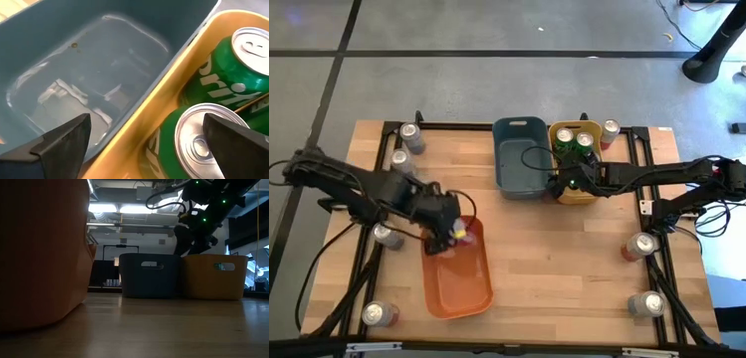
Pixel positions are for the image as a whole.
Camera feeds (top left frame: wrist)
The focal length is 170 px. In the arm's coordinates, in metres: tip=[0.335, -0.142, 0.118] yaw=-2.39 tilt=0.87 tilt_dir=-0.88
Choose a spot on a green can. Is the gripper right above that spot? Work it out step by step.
Green can: pixel (200, 139)
Going straight down, the gripper lands at: (134, 154)
Offset right in the image ≈ 0.034 m
Offset up in the image ≈ -0.008 m (as if seen from straight overhead; perspective puts the point's pixel above the landing spot)
Image right, in the arm's axes = (cos(yaw), sin(yaw)) = (cos(-2.39), sin(-2.39)) = (-0.731, -0.683)
Image up, in the arm's axes = (-sin(yaw), cos(yaw)) = (0.683, -0.731)
Move = offset right × image right + offset up × image up = 0.034 × (-0.731, -0.683) + (-0.008) × (0.683, -0.731) = (-0.030, -0.017) m
Target = tip + move = (0.335, -0.142) + (-0.030, -0.017) = (0.305, -0.159) m
Length of the move = √((-0.030)² + (-0.017)²) = 0.034 m
Lined up (within 0.02 m)? 0.034 ≥ 0.02, so no
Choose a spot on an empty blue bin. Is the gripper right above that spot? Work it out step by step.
Empty blue bin: pixel (95, 78)
Going straight down, the gripper lands at: (134, 154)
Offset right in the image ≈ -0.058 m
Offset up in the image ≈ 0.111 m
Image right, in the arm's axes = (cos(yaw), sin(yaw)) = (cos(-2.39), sin(-2.39)) = (-0.731, -0.683)
Image up, in the arm's axes = (-sin(yaw), cos(yaw)) = (0.683, -0.731)
Move = offset right × image right + offset up × image up = -0.058 × (-0.731, -0.683) + 0.111 × (0.683, -0.731) = (0.118, -0.042) m
Target = tip + move = (0.335, -0.142) + (0.118, -0.042) = (0.453, -0.184) m
Length of the move = √(0.118² + (-0.042)²) = 0.125 m
Lined up (within 0.02 m)? 0.125 ≥ 0.02, so no
